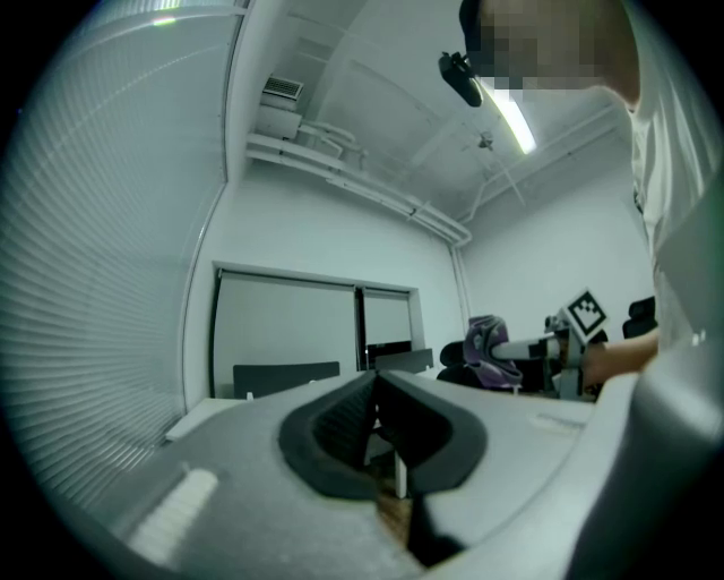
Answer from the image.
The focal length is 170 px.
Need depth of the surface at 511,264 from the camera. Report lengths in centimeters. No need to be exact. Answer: 223 centimeters.
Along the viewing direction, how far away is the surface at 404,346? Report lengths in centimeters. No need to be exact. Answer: 209 centimeters.
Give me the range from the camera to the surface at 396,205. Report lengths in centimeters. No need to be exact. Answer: 207 centimeters.
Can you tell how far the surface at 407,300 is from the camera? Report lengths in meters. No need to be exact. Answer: 2.33 meters.
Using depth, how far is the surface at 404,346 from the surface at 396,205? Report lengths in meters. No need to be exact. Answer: 1.81 meters.
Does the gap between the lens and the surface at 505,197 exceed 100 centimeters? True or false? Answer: True.
